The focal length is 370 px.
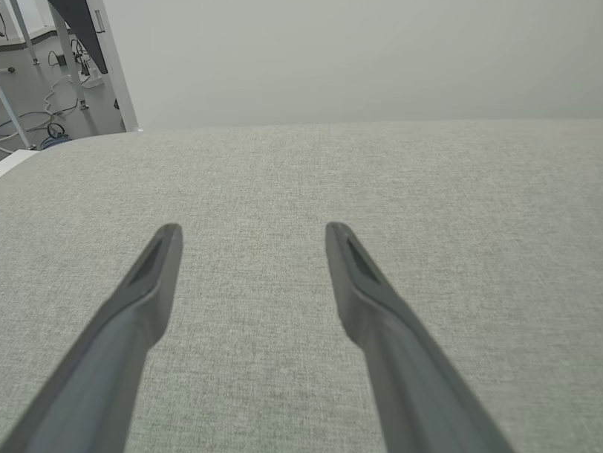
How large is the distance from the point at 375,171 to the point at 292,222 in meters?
0.093

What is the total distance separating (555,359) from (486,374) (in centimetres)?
3.4

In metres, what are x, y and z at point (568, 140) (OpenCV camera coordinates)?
(0.237, -0.078, 0.359)

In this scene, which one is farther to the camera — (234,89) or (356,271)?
(234,89)

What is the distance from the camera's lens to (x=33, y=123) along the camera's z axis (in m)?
1.299

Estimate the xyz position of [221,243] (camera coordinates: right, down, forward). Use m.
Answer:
(-0.054, 0.011, 0.241)

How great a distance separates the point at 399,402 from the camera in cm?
6.6

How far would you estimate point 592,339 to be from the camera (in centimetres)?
19.6

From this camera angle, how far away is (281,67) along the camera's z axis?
0.592 meters

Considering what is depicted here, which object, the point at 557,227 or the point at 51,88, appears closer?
the point at 557,227

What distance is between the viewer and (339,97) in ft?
2.060

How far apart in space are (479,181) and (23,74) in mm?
2475

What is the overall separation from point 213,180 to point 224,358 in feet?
0.534

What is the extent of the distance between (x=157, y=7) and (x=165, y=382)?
57.5 cm

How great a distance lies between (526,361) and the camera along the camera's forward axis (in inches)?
7.35

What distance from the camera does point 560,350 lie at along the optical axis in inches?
7.53

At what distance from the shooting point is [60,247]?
0.243 meters

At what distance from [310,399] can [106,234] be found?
0.184m

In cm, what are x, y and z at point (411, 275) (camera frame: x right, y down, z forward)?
(6.2, 2.8, 22.3)

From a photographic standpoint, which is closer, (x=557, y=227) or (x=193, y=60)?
(x=557, y=227)

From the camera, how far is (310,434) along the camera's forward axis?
16.1 centimetres

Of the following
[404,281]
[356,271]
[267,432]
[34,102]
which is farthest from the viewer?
[34,102]

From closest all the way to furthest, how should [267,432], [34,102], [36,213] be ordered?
[267,432]
[36,213]
[34,102]
